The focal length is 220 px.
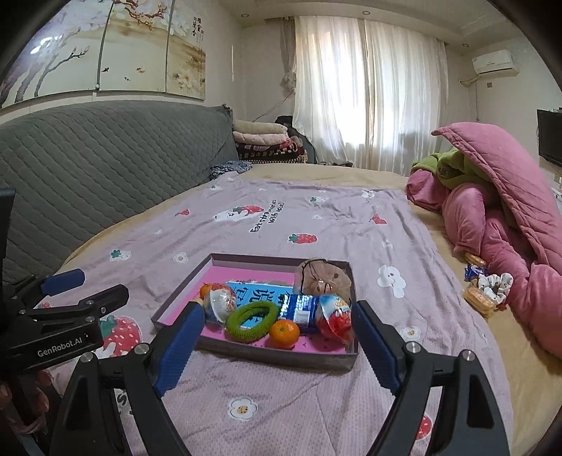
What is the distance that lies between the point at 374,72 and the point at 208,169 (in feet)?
7.914

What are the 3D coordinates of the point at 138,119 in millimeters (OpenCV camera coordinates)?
(-689, -616, 750)

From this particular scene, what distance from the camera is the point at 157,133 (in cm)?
89.8

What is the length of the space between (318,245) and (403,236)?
258 mm

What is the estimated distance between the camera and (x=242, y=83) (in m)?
2.285

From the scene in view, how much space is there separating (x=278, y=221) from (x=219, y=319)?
423mm

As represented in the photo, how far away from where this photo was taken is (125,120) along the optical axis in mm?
675

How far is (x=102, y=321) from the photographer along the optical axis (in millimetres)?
280

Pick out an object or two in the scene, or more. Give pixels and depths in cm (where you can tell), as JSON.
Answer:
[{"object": "brown pouch", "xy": [322, 277], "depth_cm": 32.0}, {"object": "blue book", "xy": [261, 293], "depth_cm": 38.1}, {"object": "scrunchie", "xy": [488, 286]}, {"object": "green hair ring", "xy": [252, 320]}]

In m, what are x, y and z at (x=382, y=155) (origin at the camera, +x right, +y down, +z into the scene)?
(1.342, -1.167, 2.395)

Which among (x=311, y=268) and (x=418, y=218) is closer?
(x=311, y=268)

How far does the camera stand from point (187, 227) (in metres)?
0.633

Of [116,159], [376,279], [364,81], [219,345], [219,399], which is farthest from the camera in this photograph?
[364,81]

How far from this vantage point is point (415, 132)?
84.25 inches

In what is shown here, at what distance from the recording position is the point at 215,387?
8.64 inches

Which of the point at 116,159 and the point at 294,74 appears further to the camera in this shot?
the point at 294,74

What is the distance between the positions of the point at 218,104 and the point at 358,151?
178.3 centimetres

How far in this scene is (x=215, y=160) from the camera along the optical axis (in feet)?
4.849
